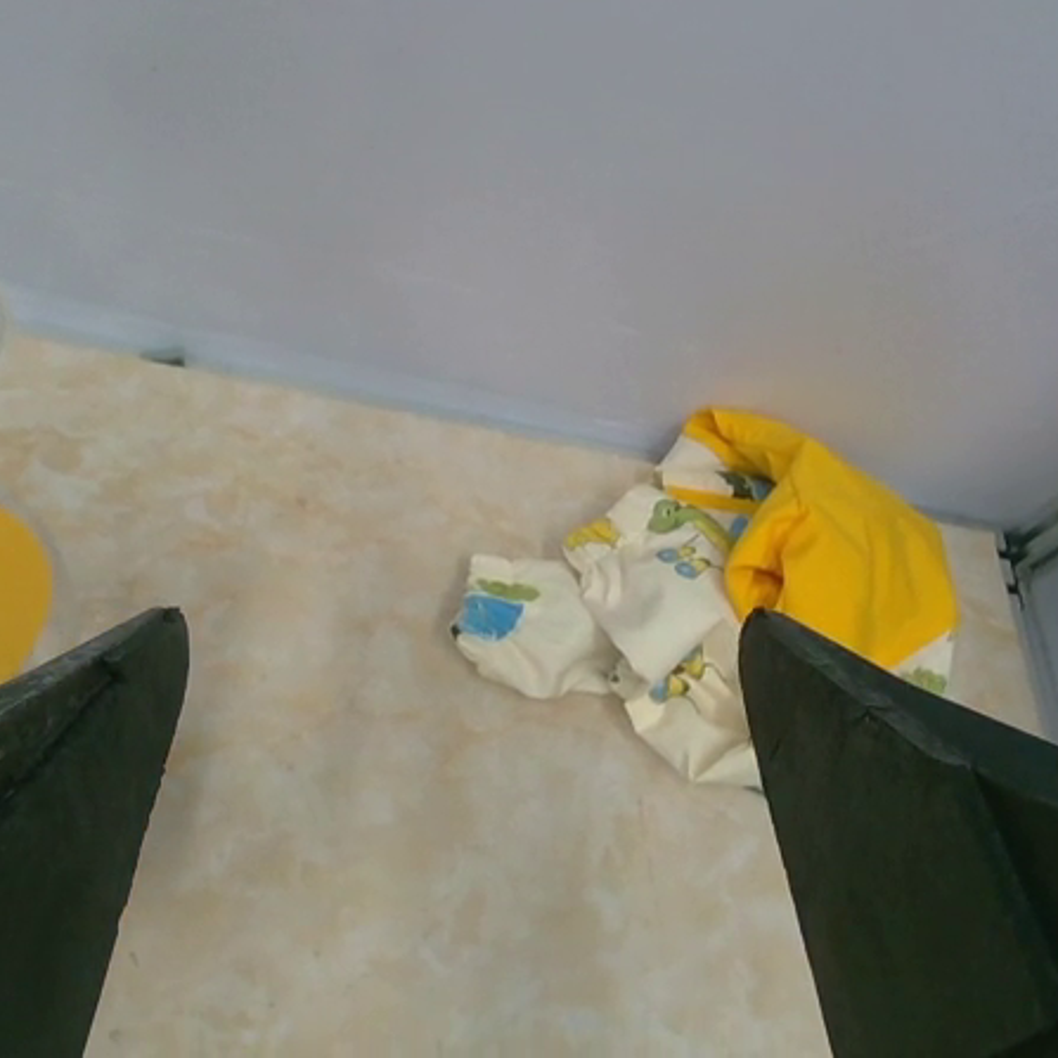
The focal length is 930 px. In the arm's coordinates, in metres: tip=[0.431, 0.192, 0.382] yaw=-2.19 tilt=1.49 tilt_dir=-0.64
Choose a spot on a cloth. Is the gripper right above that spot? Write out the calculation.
Cloth: pixel (720, 555)
Going straight down, the gripper lands at: (316, 970)
Offset right in the image ≈ 0.202 m
Offset up in the image ≈ 0.211 m
Image right, in the arm's axes = (cos(yaw), sin(yaw)) = (cos(-2.19), sin(-2.19)) = (-0.580, -0.814)
Image up, in the arm's axes = (-sin(yaw), cos(yaw)) = (0.814, -0.580)
Move = offset right × image right + offset up × image up = 0.202 × (-0.580, -0.814) + 0.211 × (0.814, -0.580) = (0.055, -0.287) m
Target = tip + move = (0.431, 0.192) + (0.055, -0.287) = (0.486, -0.095) m
Distance to move = √(0.055² + (-0.287)²) = 0.292 m
Lined up (within 0.02 m)? 0.292 ≥ 0.02, so no
